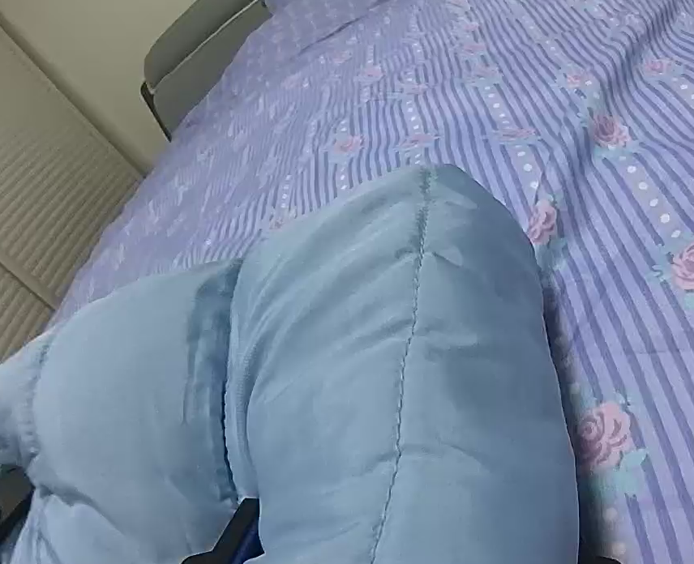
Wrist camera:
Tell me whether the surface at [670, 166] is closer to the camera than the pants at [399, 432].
no
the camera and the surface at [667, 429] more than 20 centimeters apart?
no
